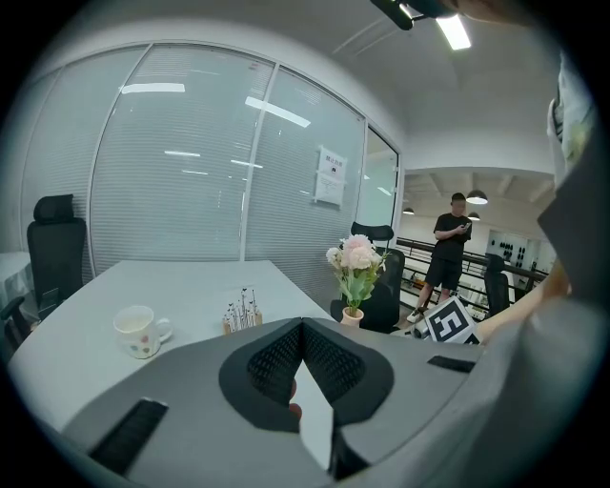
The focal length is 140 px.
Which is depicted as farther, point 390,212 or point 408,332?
point 390,212

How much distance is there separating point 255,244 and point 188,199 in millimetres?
531

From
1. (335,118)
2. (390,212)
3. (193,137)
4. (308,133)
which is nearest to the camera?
(193,137)

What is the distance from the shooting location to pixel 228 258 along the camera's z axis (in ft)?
2.967

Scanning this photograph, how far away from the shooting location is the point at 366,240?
30.9 cm

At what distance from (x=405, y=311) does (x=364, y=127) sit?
98.83 inches

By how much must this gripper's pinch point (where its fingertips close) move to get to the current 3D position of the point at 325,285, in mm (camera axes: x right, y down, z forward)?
(196, 379, 1324)

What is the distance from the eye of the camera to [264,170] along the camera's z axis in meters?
0.916

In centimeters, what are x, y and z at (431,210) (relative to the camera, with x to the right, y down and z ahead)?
(355.6, -94.4, 325.9)

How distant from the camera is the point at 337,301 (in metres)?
0.737

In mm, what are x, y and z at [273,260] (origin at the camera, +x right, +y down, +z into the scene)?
(-249, 132, 1080)

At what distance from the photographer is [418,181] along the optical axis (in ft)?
10.949

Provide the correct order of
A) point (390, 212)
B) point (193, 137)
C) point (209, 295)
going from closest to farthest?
point (209, 295) < point (193, 137) < point (390, 212)

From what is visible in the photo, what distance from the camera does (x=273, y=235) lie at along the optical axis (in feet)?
3.437

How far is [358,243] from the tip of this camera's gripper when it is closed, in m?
0.223

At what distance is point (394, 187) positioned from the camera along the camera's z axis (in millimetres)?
1879

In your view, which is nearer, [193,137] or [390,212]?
[193,137]

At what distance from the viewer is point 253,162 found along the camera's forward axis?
85.8cm

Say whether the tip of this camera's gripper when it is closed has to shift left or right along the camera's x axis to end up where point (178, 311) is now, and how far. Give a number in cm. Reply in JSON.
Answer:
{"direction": "left", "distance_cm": 42.2}

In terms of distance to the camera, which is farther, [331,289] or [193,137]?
[331,289]

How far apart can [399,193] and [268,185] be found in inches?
77.26

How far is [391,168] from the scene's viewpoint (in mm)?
1769

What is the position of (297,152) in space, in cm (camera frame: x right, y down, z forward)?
(-6.0, -71.0, 100.5)

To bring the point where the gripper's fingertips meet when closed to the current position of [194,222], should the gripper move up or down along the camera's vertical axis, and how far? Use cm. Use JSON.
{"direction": "up", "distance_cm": 18.3}

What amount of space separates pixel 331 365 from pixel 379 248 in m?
1.126

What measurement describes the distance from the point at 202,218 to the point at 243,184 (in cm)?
34.2

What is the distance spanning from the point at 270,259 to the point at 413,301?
2.240 meters
